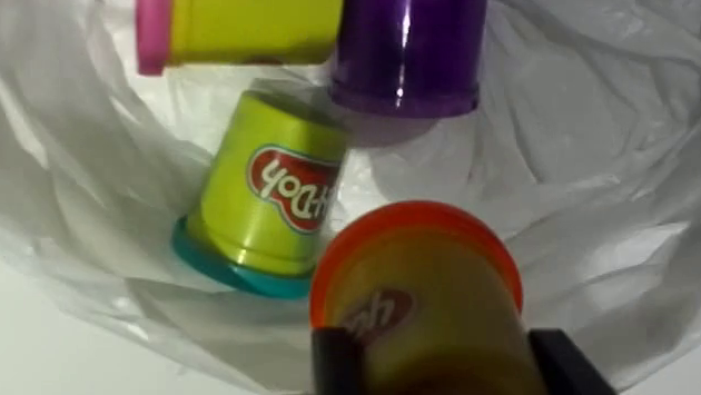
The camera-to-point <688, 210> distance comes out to 280 mm.
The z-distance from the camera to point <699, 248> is 275 mm.
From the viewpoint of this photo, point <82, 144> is 243 mm away.
